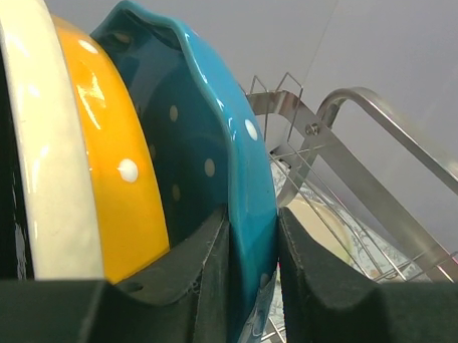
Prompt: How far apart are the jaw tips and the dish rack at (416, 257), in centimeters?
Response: 20.9 cm

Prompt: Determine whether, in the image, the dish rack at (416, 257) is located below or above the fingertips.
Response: below

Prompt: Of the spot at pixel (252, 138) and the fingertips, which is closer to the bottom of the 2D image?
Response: the fingertips

